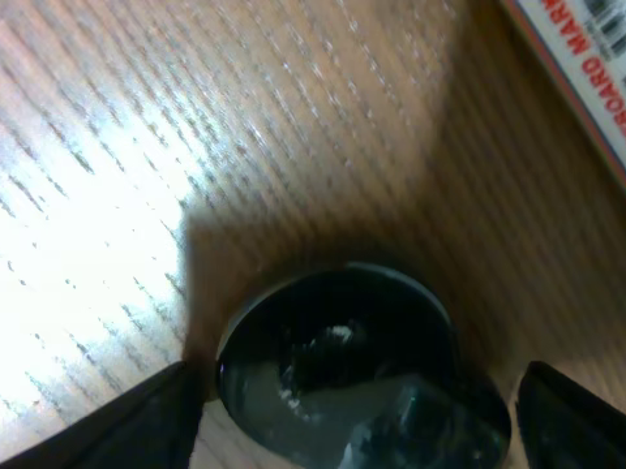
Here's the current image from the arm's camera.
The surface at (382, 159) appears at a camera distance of 8.5 cm.
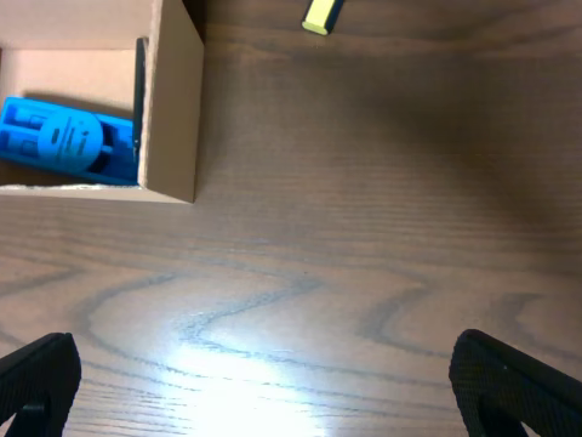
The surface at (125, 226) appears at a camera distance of 31.7 cm.
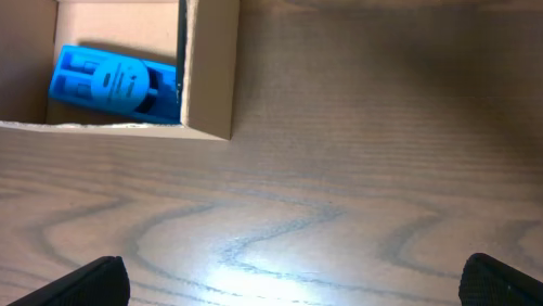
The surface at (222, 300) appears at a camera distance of 31.6 cm.
